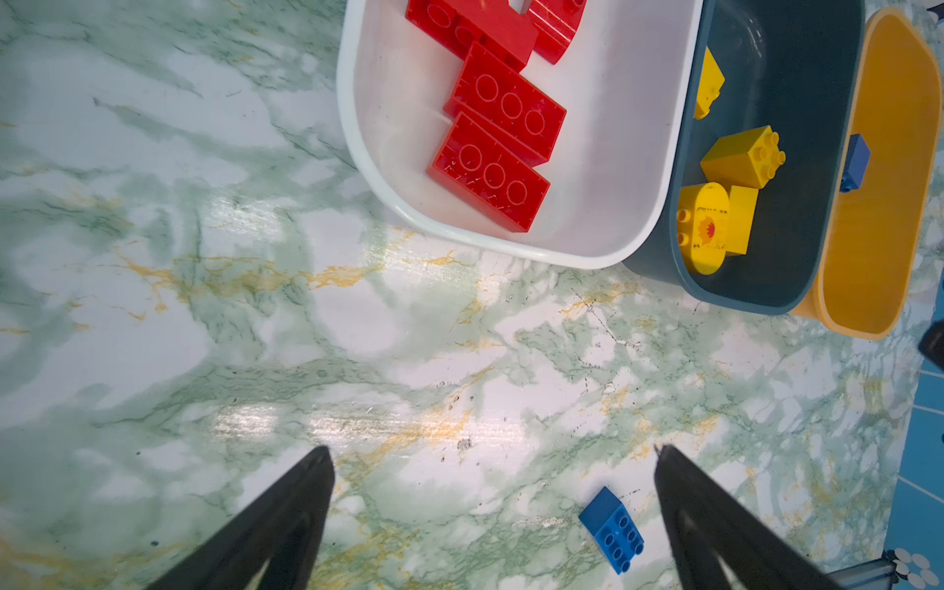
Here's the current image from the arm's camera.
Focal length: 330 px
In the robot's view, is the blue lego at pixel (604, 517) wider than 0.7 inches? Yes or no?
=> Yes
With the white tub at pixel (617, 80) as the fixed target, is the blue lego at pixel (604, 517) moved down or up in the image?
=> up
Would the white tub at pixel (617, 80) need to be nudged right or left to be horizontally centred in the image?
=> left
